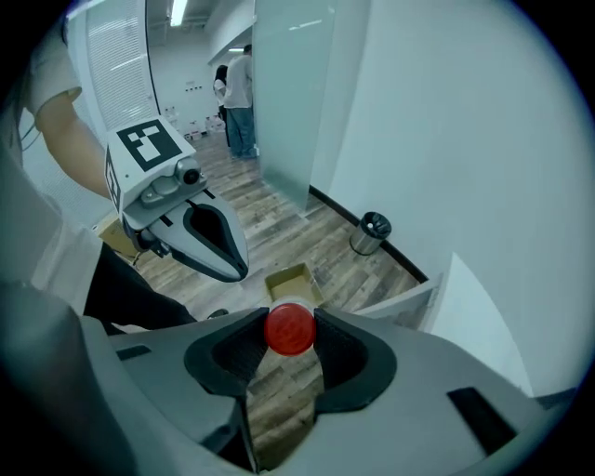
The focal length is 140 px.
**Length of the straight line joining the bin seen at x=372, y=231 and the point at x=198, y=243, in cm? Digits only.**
103.5

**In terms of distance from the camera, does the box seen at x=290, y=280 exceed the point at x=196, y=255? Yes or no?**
yes

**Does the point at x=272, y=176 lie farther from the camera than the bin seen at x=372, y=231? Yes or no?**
yes

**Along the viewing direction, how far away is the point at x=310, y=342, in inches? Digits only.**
3.4

